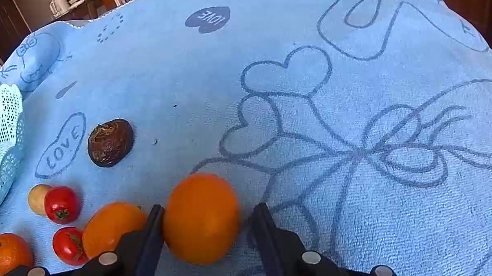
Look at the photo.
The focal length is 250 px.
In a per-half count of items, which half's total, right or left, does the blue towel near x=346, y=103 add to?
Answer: Right
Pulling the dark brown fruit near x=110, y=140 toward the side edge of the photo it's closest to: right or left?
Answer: Left
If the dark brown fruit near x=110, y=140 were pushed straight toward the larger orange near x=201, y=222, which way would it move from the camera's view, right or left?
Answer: Right
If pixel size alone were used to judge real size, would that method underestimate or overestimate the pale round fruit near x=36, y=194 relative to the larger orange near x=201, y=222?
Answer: Underestimate
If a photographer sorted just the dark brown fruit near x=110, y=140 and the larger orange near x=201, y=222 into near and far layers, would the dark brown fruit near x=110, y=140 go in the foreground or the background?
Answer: The background
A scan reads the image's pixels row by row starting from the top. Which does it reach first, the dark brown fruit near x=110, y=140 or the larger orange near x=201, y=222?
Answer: The dark brown fruit
